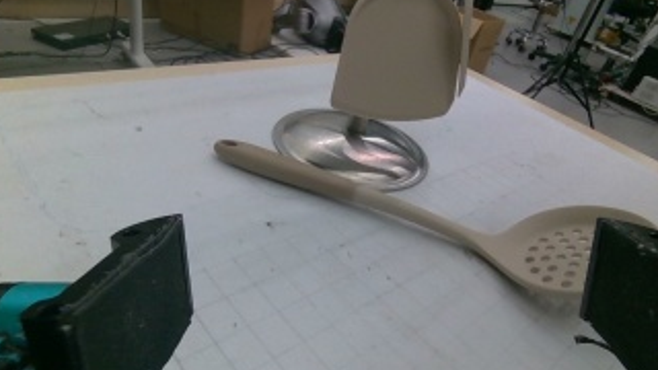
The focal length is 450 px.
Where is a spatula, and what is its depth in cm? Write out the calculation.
Position in the image: (397, 75)
Edges: (346, 35), (458, 51)
Span in pixels = sqrt((458 - 346)^2 + (51 - 35)^2) = 113 px
Real span: about 8.4 cm
Depth = focal length * real span / span in pixels = 450 * 8.4 / 113 = 33.5 cm
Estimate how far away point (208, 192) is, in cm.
32.6
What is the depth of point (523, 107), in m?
0.636
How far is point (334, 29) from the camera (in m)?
2.519
